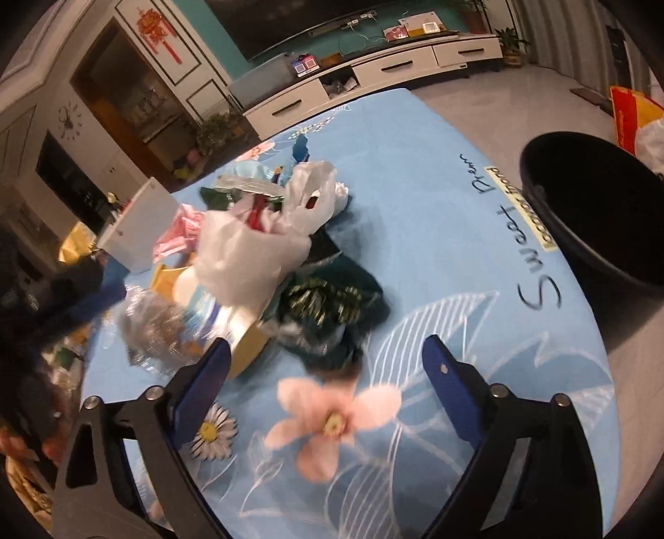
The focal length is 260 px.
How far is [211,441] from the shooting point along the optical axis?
16.4cm

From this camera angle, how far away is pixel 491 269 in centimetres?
14.9

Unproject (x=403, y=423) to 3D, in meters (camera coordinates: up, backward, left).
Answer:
(-0.089, -0.123, -0.043)

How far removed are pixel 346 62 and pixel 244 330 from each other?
1813mm

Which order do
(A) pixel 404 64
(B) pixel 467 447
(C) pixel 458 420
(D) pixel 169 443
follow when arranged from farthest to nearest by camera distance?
(A) pixel 404 64 → (B) pixel 467 447 → (C) pixel 458 420 → (D) pixel 169 443

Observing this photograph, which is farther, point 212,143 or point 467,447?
point 212,143

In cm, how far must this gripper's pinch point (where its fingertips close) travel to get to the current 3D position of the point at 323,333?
0.8

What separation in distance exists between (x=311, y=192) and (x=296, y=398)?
14.4cm

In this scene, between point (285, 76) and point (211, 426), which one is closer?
point (211, 426)

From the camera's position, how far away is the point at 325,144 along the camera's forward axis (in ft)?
1.22

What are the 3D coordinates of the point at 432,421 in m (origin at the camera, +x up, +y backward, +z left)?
(-0.085, -0.117, -0.058)

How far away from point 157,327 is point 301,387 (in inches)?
5.03

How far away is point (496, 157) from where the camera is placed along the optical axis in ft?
2.49

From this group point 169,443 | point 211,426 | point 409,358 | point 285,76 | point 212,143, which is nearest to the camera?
point 169,443

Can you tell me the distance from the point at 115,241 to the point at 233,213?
0.44 m

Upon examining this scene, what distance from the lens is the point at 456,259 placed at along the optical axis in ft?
0.55

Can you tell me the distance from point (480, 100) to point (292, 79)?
1258 millimetres

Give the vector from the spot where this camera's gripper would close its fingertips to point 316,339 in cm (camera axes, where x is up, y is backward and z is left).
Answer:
(-0.1, -0.4, 0.8)

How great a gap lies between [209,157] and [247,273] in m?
2.11

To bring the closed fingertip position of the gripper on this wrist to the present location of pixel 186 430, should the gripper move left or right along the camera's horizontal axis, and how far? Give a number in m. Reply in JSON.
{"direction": "left", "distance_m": 0.049}

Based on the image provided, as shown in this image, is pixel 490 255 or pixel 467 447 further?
pixel 490 255

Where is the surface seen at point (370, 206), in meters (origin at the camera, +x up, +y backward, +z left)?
(0.061, -0.240, -0.041)

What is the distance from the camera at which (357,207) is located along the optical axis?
247 mm

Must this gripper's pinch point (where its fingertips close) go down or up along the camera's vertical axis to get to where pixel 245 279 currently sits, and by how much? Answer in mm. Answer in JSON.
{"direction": "up", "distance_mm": 31}

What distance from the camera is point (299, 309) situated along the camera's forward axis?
0.14 metres

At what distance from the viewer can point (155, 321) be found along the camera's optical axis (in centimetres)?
17.4

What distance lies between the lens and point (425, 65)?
125.9 centimetres
